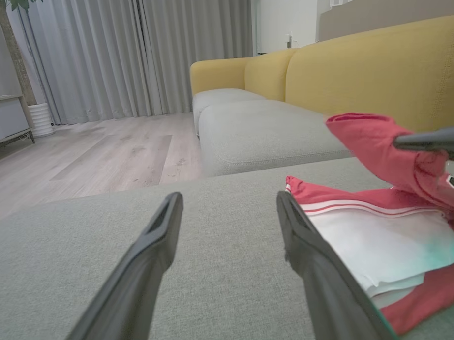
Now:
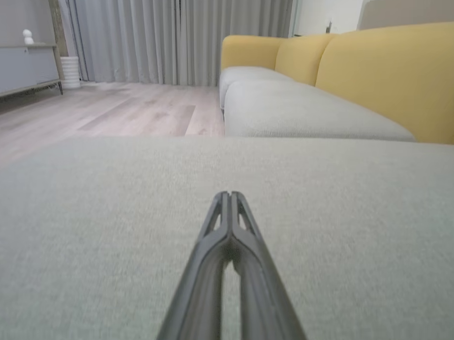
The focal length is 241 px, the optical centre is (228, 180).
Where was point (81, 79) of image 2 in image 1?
[54, 124]
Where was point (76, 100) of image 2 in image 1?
[49, 148]
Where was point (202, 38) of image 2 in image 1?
[170, 67]
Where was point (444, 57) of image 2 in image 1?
[404, 60]
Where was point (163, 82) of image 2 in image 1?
[137, 114]
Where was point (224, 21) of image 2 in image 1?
[188, 47]
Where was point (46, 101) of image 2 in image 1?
[17, 153]
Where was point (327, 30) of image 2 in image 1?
[288, 44]
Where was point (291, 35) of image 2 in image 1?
[255, 53]
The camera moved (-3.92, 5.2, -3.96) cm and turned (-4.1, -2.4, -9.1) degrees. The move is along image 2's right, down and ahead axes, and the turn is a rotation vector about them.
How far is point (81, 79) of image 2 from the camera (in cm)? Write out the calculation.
In image 1: (54, 124)
Lens distortion: small
Without the rotation = (54, 124) rotated by (4.1, 2.4, 9.1) degrees = (77, 81)
Disparity in x = 77 − 81 = -4 px, too small to triangulate
Depth by eye ≈ 341.6 cm
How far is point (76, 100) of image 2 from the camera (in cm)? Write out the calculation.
In image 1: (49, 148)
Lens distortion: small
Without the rotation = (49, 148) rotated by (4.1, 2.4, 9.1) degrees = (70, 105)
Disparity in x = 70 − 76 = -6 px, too small to triangulate
Depth by eye ≈ 229.0 cm
